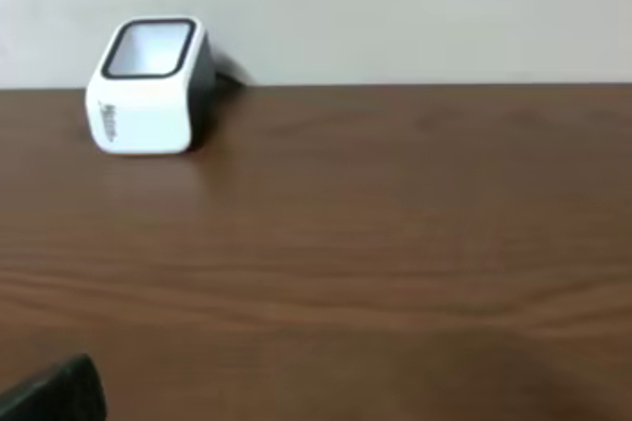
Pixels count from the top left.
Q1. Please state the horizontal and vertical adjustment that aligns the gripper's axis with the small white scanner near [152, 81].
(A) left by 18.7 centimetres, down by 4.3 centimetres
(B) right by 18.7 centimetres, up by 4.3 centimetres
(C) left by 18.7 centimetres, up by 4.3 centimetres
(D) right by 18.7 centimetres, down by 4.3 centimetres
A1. A

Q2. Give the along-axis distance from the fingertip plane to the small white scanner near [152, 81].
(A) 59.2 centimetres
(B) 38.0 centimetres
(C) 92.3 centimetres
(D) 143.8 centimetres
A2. B

